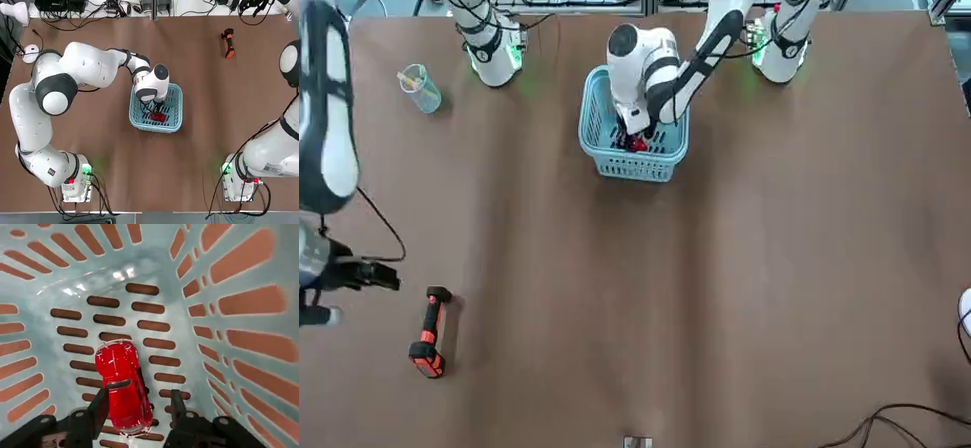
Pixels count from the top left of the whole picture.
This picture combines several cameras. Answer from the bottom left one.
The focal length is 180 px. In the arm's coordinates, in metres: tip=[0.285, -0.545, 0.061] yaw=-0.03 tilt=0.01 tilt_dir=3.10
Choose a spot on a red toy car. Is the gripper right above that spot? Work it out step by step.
Red toy car: at (122, 388)
Going straight down, the gripper lands at: (143, 381)
Error right in the image: about -0.020 m
Error up in the image: about -0.001 m
Image right, in the arm's axes = (cos(yaw), sin(yaw)) = (cos(-0.03), sin(-0.03)) = (1.000, -0.030)
Image up, in the arm's axes = (-sin(yaw), cos(yaw)) = (0.030, 1.000)
Move = error right * image right + error up * image up = -0.020 * (1.000, -0.030) + (-0.001) * (0.030, 1.000) = (-0.020, 0.000) m
Target = tip + move = (0.285, -0.545) + (-0.020, 0.000) = (0.265, -0.545) m
Length of the move = sqrt((-0.020)^2 + 0.000^2) = 0.02000 m
Lined up (within 0.02 m)? 0.02000 >= 0.02, so no
